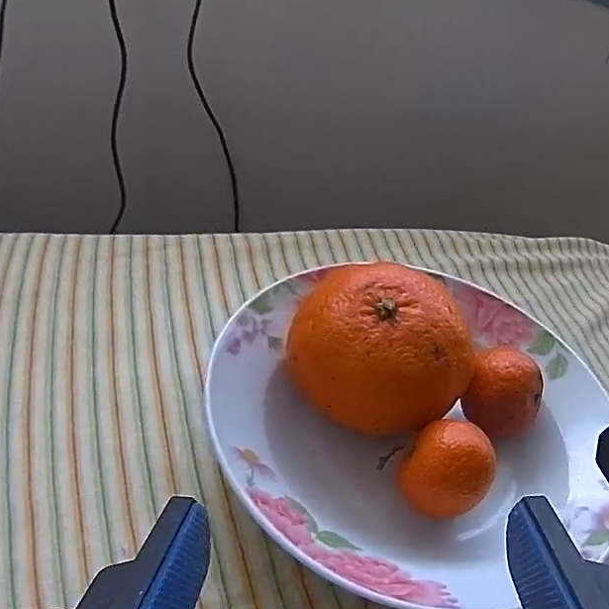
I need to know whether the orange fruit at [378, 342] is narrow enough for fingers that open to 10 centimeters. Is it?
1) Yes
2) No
1
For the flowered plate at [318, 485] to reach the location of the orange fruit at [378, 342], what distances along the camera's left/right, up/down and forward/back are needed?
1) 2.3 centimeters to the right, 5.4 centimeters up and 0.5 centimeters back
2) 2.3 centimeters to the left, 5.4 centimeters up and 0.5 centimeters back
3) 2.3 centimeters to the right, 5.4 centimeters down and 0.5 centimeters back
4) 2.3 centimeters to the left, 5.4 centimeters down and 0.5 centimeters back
1
